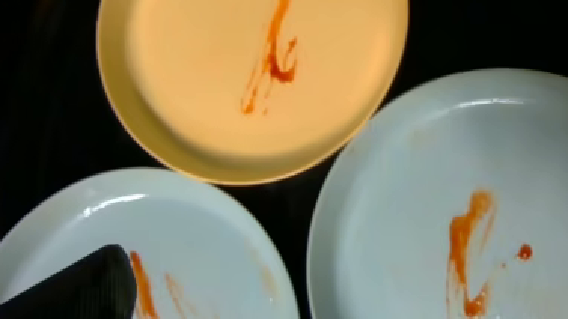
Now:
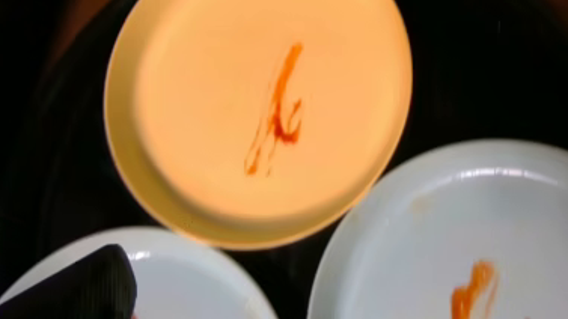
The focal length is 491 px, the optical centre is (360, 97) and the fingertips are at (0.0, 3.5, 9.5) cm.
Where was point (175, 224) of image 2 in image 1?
[174, 164]
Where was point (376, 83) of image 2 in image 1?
[371, 19]
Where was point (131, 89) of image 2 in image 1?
[125, 33]
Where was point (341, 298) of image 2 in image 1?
[340, 231]
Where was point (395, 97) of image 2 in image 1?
[391, 32]
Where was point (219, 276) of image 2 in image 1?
[218, 213]
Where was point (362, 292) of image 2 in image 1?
[361, 224]
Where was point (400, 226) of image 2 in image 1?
[397, 158]
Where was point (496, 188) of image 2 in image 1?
[494, 118]
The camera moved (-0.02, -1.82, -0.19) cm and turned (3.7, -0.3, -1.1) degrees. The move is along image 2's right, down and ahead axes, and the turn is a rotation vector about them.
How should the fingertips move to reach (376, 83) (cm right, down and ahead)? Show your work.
In image 1: (371, 19)
Lens distortion: small
With the camera's turn undone = (371, 19) rotated by (-3.7, 0.3, 1.1) degrees = (375, 51)
Disparity in y = 51 - 83 = -32 px
Pixels from centre = 51 - 97 = -46 px
Depth = (focal length · move down - pixels from centre · move ahead) / disparity = (491 · (-1.82) - (-46) · (-0.19)) / (-32) = (-893.62 - 8.74) / (-32) = -902.36 / (-32) = 28.2 cm
Right of the camera = (x - centre x) · depth / focal length = (376 - 360) · 28.2 / 491 = 0.9 cm
Down from the camera = (y - centre y) · depth / focal length = (83 - 97) · 28.2 / 491 = -0.8 cm
From the fingertips = (right, down, depth) - fingertips = (0.9, -0.8, 28.2) - (0.0, 3.5, 9.5) = (0.9, -4.3, 18.7) cm
Would closing now pinch that exact spot? no
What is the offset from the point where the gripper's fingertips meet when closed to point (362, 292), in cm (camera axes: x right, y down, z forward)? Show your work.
In image 1: (361, 224)
Lens distortion: small
With the camera's turn undone = (361, 224) rotated by (-3.7, 0.3, 1.1) degrees = (361, 258)
Disparity in y = 258 - 292 = -34 px
Pixels from centre = 258 - 97 = 161 px
Depth = (focal length · move down - pixels from centre · move ahead) / disparity = (491 · (-1.82) - 161 · (-0.19)) / (-34) = (-893.62 - (-30.59)) / (-34) = -863.03 / (-34) = 25.4 cm
Right of the camera = (x - centre x) · depth / focal length = (362 - 360) · 25.4 / 491 = 0.1 cm
Down from the camera = (y - centre y) · depth / focal length = (292 - 97) · 25.4 / 491 = 10.1 cm
From the fingertips = (right, down, depth) - fingertips = (0.1, 10.1, 25.4) - (0.0, 3.5, 9.5) = (0.1, 6.6, 15.9) cm
Would closing now pinch that exact spot? no
